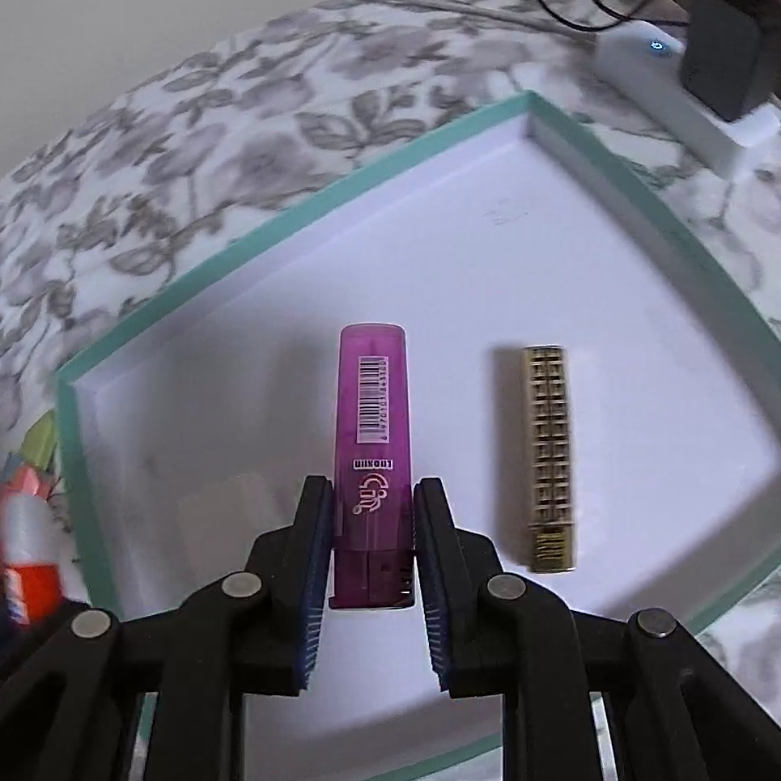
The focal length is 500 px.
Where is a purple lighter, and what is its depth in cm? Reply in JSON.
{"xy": [373, 439], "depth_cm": 12.4}
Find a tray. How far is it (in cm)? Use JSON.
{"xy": [503, 234], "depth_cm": 21.7}
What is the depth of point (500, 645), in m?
0.068
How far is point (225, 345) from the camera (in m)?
0.235
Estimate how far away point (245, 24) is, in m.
0.382
